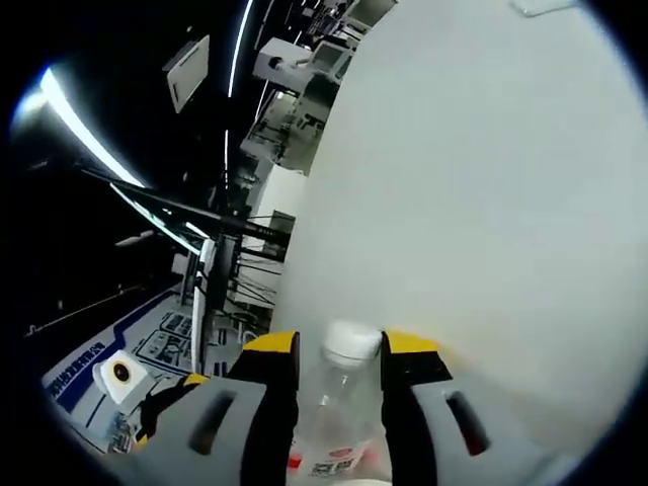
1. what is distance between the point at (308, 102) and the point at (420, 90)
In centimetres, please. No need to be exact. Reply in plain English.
Measured in 3D, the distance from the point at (308, 102) to the point at (420, 90) is 384 cm.
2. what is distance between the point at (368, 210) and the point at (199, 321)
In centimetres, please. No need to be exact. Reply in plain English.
Measured in 3D, the distance from the point at (368, 210) to the point at (199, 321) is 31 cm.
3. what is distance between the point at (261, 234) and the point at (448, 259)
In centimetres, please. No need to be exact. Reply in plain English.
Measured in 3D, the distance from the point at (261, 234) to the point at (448, 259) is 45 cm.
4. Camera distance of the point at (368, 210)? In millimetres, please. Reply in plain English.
From the lens, the point at (368, 210) is about 196 mm away.
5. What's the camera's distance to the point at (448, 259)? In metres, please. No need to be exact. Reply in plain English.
Seen from the camera, the point at (448, 259) lies at a depth of 0.11 m.
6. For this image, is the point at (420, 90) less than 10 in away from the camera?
yes
